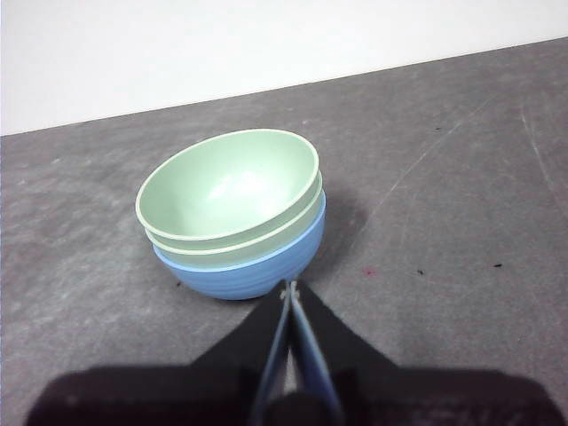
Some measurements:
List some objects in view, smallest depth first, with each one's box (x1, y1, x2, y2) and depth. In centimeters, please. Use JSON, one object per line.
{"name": "light green bowl", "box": [146, 174, 324, 268], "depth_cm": 25.0}
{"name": "blue bowl", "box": [154, 192, 326, 300], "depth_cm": 26.5}
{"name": "light green bowl", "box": [136, 129, 319, 249], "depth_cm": 38.6}

